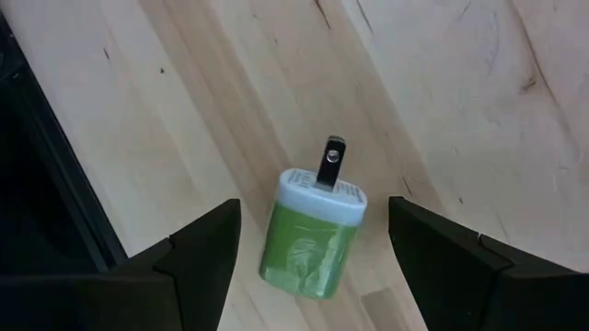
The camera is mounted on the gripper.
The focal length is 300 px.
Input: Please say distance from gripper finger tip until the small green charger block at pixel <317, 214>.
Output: The straight-line distance between the gripper tips and the small green charger block at pixel <317, 214> is 1.8 cm.
